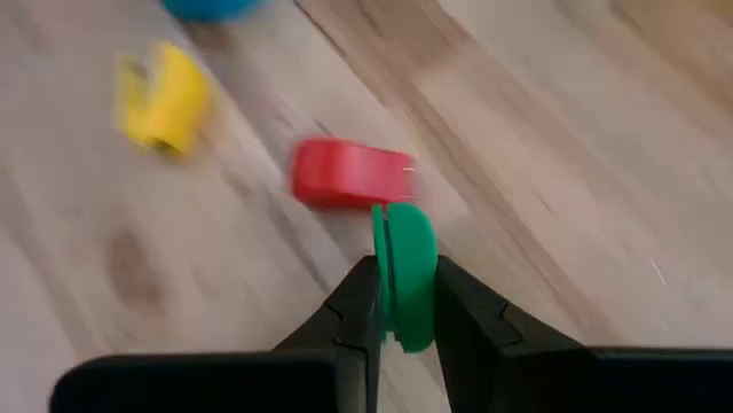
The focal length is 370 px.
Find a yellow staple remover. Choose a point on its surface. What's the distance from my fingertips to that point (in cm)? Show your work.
Where the fingertips would meet: pixel (410, 269), depth ≈ 10.9 cm
Yellow staple remover: pixel (166, 98), depth ≈ 13.1 cm
Ahead = object depth - fingertip depth = 13.1 - 10.9 = 2.2 cm
Right of the fingertips ≈ -8.5 cm
Down from the fingertips ≈ -5.7 cm
Straight-line distance = √(ahead² + right² + down²) = √(2.2² + (-8.5)² + (-5.7)²) = 10.5 cm
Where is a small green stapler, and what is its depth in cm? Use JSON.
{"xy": [403, 275], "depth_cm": 9.5}
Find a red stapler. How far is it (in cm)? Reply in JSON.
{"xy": [345, 173], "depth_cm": 11.3}
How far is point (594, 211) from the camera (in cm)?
12.1
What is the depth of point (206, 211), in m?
0.138
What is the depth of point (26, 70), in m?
0.162
